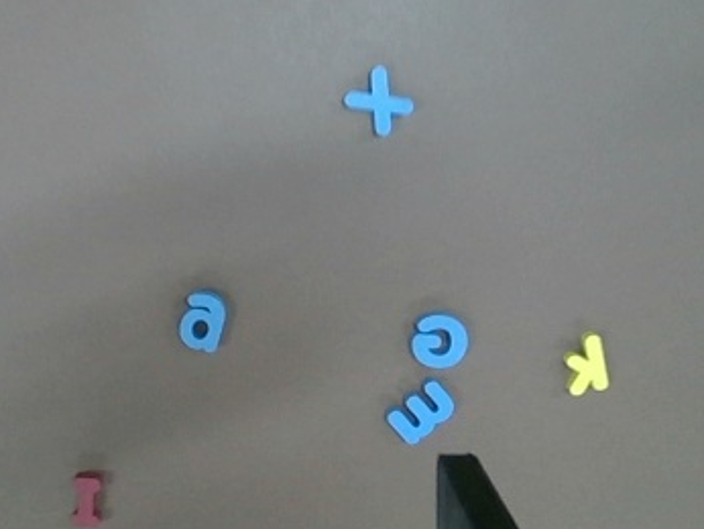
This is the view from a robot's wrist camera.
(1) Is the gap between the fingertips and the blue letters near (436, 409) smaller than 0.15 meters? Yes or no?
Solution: No
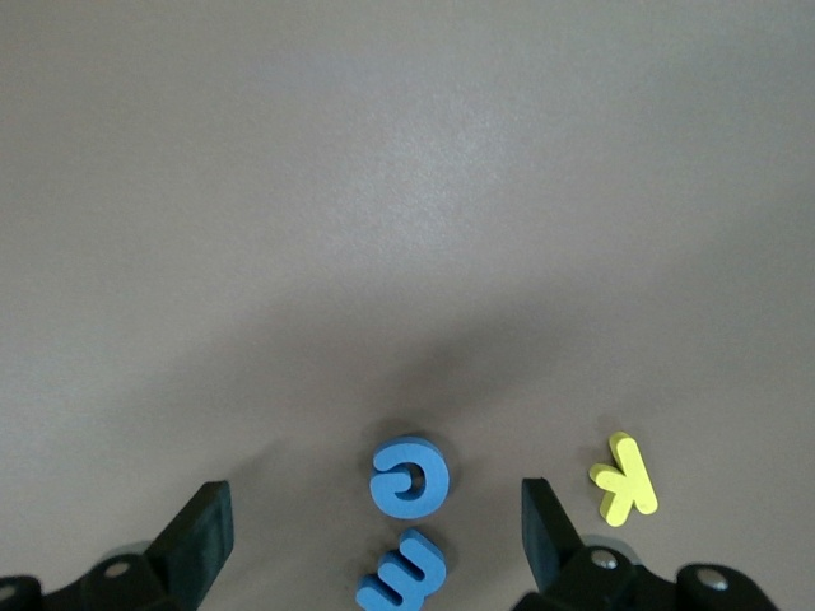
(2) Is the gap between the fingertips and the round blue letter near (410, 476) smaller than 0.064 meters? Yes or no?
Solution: Yes
